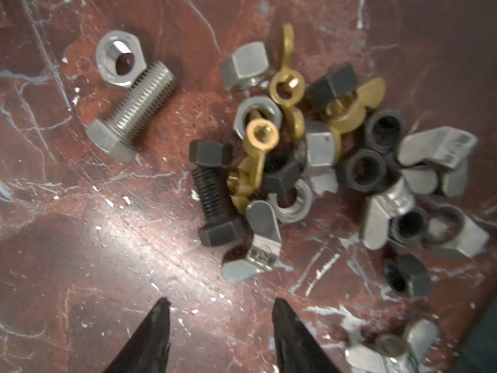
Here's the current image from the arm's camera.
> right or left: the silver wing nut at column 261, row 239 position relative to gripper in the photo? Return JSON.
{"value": "right"}
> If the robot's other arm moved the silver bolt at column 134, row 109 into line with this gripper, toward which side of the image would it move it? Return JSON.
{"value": "right"}
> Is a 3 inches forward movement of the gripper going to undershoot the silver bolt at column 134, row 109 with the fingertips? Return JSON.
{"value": false}
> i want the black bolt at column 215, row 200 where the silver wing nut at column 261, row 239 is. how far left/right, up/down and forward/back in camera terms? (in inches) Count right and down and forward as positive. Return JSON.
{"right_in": 1.0, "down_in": 0.8, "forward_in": 0.2}
